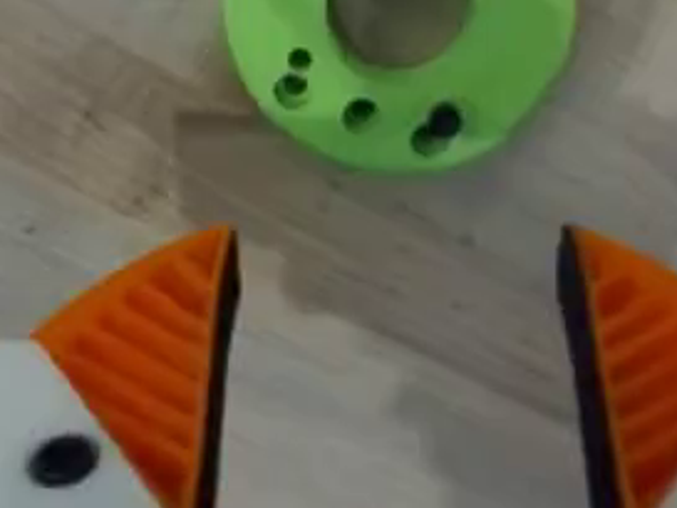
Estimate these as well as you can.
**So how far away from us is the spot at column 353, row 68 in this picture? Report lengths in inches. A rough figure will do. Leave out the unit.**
9

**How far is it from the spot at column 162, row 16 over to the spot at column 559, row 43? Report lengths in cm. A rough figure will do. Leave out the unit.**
11

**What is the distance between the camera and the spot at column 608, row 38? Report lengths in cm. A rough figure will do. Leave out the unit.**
25

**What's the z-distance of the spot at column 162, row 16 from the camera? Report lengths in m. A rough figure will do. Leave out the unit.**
0.25

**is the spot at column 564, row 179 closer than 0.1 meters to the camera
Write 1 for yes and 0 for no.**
0

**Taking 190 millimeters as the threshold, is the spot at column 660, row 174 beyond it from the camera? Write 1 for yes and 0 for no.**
1

